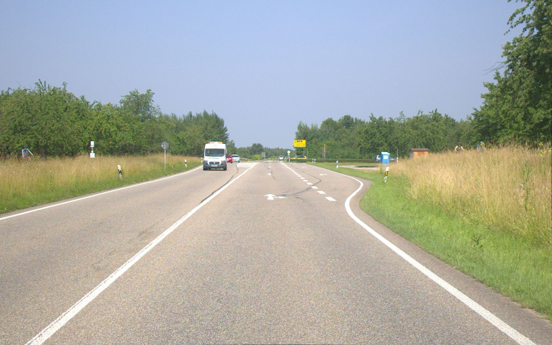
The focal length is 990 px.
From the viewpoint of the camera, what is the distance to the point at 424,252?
50.9 ft

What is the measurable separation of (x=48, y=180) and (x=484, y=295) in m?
28.0

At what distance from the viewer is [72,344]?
7866mm

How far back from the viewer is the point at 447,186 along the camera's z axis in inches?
1165

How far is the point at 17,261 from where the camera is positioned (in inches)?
534

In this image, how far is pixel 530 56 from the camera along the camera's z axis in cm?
4296

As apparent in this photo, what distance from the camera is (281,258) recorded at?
47.6 feet

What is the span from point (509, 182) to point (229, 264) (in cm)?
1145

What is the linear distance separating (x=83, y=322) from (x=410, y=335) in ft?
9.60

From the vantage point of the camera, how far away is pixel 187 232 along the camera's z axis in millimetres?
18689

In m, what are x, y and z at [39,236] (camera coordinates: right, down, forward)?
(-4.23, 1.20, 17.73)

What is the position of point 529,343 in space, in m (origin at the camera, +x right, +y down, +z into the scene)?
(2.10, 1.43, 8.11)

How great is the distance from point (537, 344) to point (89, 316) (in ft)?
13.2

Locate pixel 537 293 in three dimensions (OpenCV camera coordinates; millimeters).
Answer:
(2762, 1304, 10335)

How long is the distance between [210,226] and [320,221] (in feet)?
10.0

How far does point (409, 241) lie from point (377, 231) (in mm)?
2325

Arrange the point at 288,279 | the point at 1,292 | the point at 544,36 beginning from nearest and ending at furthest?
1. the point at 1,292
2. the point at 288,279
3. the point at 544,36

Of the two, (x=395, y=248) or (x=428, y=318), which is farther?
(x=395, y=248)

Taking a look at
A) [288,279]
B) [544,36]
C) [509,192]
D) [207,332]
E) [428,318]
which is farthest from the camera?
[544,36]

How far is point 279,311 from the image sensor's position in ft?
31.5

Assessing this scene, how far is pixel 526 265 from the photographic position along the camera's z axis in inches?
486

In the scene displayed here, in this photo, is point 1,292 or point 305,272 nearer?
point 1,292
